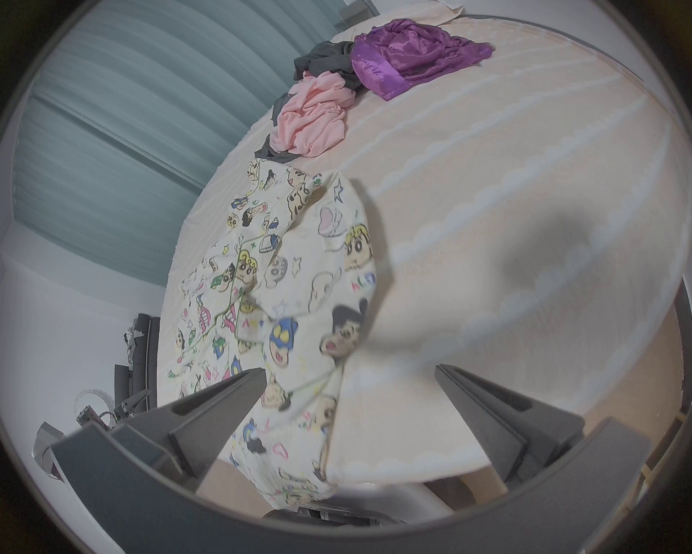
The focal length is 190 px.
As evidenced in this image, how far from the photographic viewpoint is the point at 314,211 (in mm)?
214

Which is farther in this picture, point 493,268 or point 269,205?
point 269,205

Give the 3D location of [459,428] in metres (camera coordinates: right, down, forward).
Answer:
(0.074, 0.097, 0.087)

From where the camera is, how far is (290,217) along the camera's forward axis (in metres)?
0.212

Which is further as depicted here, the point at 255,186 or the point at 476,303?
the point at 255,186

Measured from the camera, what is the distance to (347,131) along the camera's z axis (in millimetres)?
250

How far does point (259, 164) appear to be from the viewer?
1.094ft

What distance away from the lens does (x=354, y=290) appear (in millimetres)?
144

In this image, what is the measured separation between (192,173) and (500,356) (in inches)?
72.49

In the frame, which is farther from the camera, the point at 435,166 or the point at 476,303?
the point at 435,166

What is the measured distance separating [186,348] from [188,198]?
153.0 centimetres

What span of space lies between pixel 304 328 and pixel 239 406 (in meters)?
0.086

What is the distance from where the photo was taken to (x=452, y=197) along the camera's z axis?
0.133m

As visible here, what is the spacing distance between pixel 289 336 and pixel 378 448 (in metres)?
0.116

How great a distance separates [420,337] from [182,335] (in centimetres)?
59.1

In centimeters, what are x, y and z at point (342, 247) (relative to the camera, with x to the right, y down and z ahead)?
(-0.2, -2.8, 17.6)

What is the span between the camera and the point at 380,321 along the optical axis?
5.45 inches

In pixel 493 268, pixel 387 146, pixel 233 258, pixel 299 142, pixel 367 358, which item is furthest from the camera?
pixel 233 258

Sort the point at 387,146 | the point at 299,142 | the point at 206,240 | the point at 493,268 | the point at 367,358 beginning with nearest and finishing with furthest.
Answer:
the point at 493,268 → the point at 367,358 → the point at 387,146 → the point at 299,142 → the point at 206,240

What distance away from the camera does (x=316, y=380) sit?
136 mm

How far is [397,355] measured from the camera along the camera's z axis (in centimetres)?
12.4

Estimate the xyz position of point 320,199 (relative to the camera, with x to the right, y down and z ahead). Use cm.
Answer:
(-2.8, -8.9, 20.5)

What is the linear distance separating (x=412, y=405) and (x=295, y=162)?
1.255 feet
